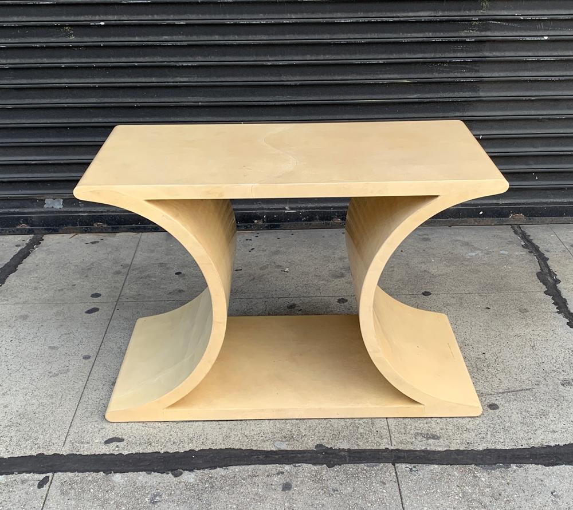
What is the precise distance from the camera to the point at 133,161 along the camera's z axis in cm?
264

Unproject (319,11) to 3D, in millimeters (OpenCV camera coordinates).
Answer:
(199, -1473, 4023)

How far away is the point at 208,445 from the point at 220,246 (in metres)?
0.81

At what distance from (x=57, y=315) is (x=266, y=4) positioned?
218cm

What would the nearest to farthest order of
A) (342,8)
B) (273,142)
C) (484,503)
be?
1. (484,503)
2. (273,142)
3. (342,8)

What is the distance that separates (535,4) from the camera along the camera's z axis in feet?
13.3

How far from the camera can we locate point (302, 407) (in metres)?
2.75

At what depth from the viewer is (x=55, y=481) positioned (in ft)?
8.13

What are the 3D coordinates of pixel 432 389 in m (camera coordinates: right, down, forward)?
(0.62, 0.57, 2.80)

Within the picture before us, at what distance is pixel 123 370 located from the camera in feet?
9.84

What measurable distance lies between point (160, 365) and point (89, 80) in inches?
83.0

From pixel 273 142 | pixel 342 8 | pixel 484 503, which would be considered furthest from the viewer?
pixel 342 8

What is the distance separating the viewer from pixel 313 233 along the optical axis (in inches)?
175

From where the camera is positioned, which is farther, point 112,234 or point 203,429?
point 112,234

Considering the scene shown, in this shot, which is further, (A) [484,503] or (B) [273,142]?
(B) [273,142]

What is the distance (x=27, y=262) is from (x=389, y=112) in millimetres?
2473

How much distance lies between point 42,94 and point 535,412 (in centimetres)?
342

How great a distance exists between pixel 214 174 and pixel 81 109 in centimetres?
219

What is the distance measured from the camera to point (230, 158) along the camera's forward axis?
2.64 metres

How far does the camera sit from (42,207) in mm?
4500

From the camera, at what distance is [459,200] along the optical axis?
7.89 feet

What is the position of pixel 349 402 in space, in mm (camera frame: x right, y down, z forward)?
(265, 617, 2785)

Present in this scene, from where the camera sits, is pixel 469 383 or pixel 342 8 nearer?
pixel 469 383
